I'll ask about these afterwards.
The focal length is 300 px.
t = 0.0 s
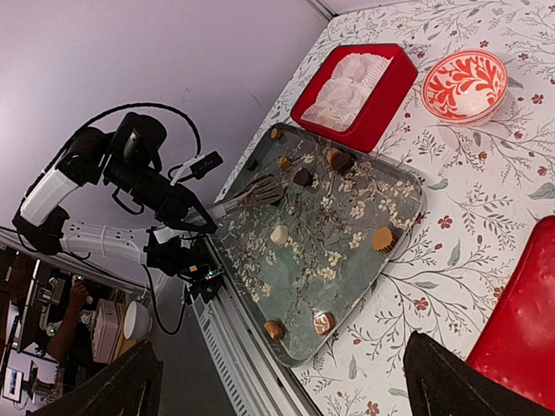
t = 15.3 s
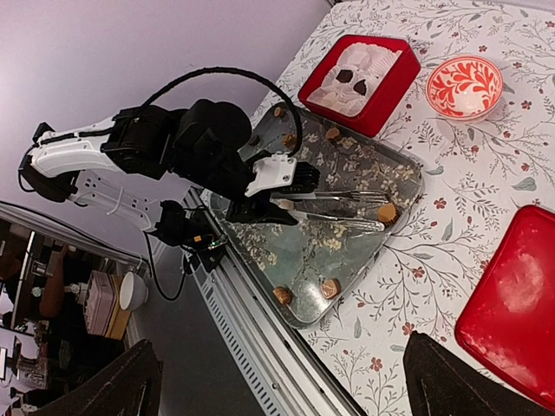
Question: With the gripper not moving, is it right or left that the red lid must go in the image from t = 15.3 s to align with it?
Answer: Left.

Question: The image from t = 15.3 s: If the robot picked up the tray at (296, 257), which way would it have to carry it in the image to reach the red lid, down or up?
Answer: Down.

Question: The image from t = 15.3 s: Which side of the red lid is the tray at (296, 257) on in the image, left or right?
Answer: Left.

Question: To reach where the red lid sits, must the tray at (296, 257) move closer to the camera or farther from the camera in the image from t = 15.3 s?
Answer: Closer.

